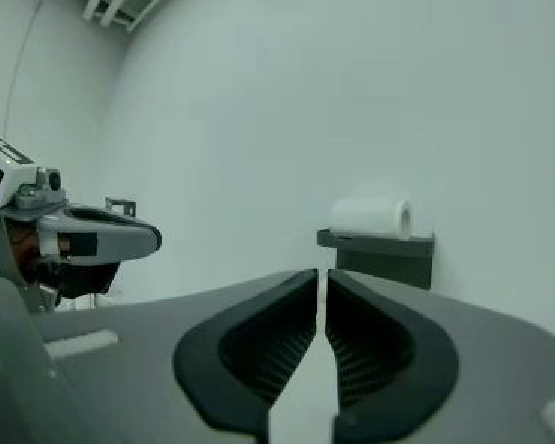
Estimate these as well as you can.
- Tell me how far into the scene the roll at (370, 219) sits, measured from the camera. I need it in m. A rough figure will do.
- 0.27 m
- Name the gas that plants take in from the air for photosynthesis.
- Carbon dioxide
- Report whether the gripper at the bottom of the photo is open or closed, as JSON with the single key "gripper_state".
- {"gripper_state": "closed"}
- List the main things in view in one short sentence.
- A black gripper, another robotic gripper on the left, a grey table, and a white roll on a dark stand are in view against a pale wall.
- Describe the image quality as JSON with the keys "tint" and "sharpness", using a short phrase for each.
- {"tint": "slightly green", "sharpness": "somewhat soft"}
